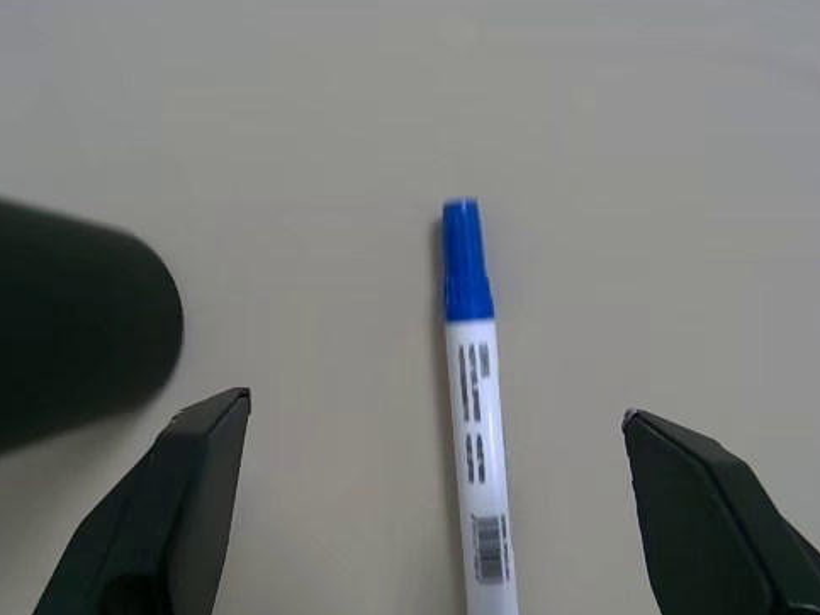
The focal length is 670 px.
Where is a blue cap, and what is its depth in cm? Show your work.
Pixel: (467, 293)
Opposite edges: (460, 199), (470, 319)
Span in the image = sqrt((470 - 460)^2 + (319 - 199)^2) = 120 px
Real span ≈ 3.3 cm
Distance from the camera = focal length * real span / span in the image = 670 * 3.3 / 120 = 18.4 cm
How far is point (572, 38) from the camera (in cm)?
18.0
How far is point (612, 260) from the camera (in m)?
0.18
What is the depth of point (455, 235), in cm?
18.3
